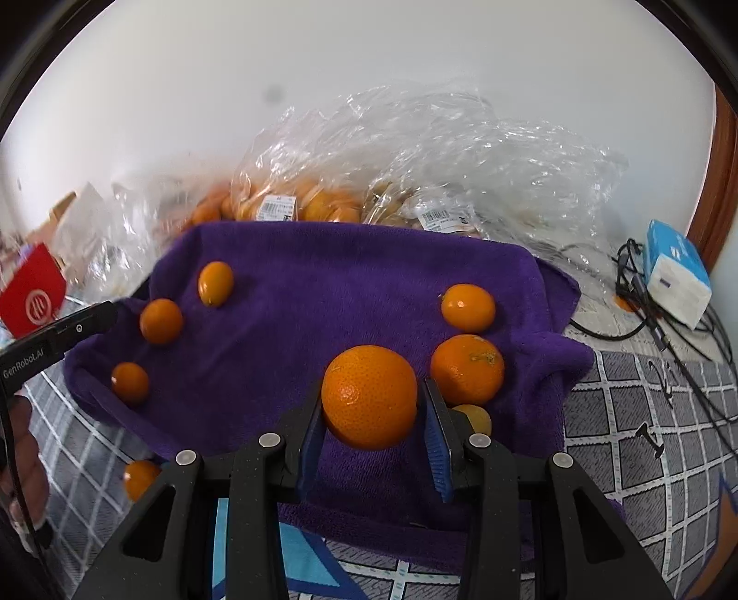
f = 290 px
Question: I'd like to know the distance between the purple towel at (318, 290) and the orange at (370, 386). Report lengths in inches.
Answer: The distance from the purple towel at (318, 290) to the orange at (370, 386) is 5.5 inches.

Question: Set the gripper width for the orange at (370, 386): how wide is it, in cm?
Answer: The orange at (370, 386) is roughly 3.4 centimeters across.

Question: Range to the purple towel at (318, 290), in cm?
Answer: The camera sees the purple towel at (318, 290) at a depth of 22.1 centimeters.

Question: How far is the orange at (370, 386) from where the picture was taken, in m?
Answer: The orange at (370, 386) appears at a camera distance of 0.095 meters.

